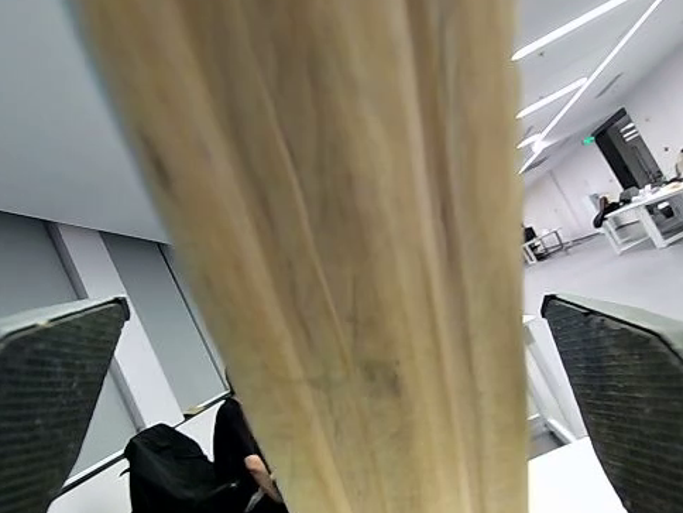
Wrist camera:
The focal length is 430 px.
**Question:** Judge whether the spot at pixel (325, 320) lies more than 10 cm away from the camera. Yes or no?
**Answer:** no

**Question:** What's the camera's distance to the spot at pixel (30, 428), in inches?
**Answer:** 2.5

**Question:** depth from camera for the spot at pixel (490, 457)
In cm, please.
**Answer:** 8.7

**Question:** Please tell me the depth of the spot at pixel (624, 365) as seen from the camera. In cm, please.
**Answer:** 7.3

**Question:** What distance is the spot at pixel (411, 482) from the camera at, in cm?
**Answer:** 8.7

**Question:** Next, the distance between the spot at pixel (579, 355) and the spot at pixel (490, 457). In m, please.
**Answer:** 0.028

